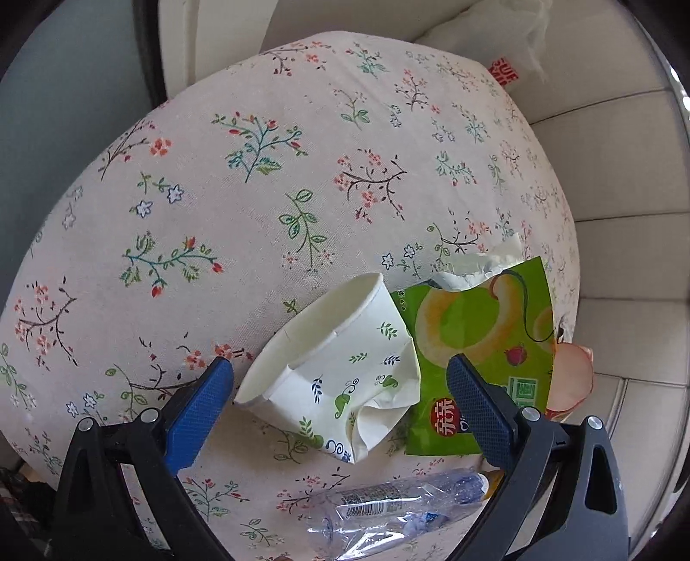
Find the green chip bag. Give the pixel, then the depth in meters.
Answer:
[479, 328], 0.134 meters

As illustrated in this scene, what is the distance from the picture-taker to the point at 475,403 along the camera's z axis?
0.08m

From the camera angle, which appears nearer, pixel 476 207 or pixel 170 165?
pixel 170 165

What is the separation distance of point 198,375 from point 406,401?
0.363 ft

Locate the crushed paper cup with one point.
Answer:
[341, 367]

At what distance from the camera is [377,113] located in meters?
0.16

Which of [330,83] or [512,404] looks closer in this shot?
[512,404]

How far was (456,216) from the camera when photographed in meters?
0.19

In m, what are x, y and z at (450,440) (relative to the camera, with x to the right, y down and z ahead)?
(0.071, 0.099, 0.138)

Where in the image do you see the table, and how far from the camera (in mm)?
[259,173], 127 mm

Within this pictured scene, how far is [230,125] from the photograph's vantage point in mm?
118

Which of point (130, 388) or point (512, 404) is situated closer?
point (512, 404)

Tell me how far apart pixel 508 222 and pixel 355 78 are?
19.7 centimetres

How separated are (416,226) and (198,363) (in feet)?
0.51

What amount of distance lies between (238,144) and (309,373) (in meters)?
0.12

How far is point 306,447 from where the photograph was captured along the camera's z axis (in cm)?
14.0

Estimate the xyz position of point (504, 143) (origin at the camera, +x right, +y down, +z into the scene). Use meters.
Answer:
(0.192, -0.166, 0.235)

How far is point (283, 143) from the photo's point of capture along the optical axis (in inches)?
5.19

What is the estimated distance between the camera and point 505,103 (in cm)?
25.2

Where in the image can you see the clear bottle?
(397, 509)

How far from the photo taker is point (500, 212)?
220 millimetres
